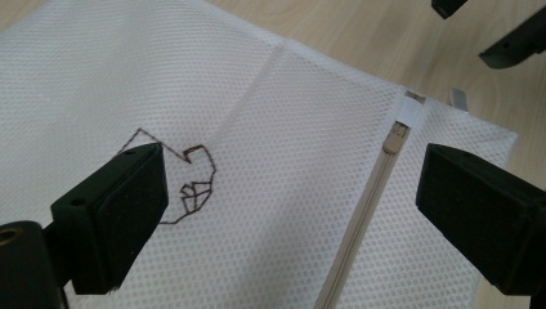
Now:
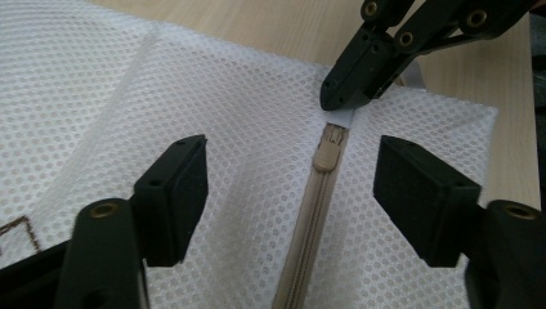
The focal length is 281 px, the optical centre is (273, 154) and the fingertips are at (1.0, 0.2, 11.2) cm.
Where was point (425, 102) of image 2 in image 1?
[466, 120]
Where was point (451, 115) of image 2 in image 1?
[484, 133]
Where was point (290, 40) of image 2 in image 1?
[371, 63]
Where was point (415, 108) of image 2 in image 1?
[459, 123]
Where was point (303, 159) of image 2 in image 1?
[374, 148]
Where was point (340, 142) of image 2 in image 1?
[403, 136]
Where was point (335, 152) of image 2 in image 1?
[399, 142]
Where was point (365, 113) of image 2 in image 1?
[422, 119]
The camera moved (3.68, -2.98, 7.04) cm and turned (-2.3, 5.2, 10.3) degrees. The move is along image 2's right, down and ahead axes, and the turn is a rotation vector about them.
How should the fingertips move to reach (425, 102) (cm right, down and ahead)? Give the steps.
In image 1: (466, 120)
Lens distortion: small
Without the rotation = (466, 120) rotated by (2.3, -5.2, -10.3) degrees = (422, 80)
Parallax in y = 80 - 102 = -22 px
Pixels from centre = 80 - 154 = -74 px
Depth = (focal length * move down - pixels from centre * move ahead) / parallax = (281 * (-2.98) - (-74) * 7.04) / (-22) = (-837.38 - (-520.96)) / (-22) = -316.42 / (-22) = 14.4 cm
Right of the camera = (x - centre x) * depth / focal length = (425 - 273) * 14.4 / 281 = 7.8 cm
Down from the camera = (y - centre y) * depth / focal length = (102 - 154) * 14.4 / 281 = -2.7 cm
Offset = (right, down, depth) - fingertips = (7.8, -2.7, 14.4) - (1.0, 0.2, 11.2) = (6.8, -2.9, 3.2) cm
Is that point where the fingertips would close? no
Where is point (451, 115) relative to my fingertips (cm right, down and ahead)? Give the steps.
In image 1: (484, 133)
Lens distortion: small
Without the rotation = (484, 133) rotated by (2.3, -5.2, -10.3) degrees = (440, 90)
Parallax in y = 90 - 115 = -25 px
Pixels from centre = 90 - 154 = -64 px
Depth = (focal length * move down - pixels from centre * move ahead) / parallax = (281 * (-2.98) - (-64) * 7.04) / (-25) = (-837.38 - (-450.56)) / (-25) = -386.82 / (-25) = 15.5 cm
Right of the camera ~ 10.0 cm
Down from the camera ~ -2.2 cm
Offset = (right, down, depth) - fingertips = (10.0, -2.2, 15.5) - (1.0, 0.2, 11.2) = (9.0, -2.4, 4.3) cm
Is that point where the fingertips would close? no
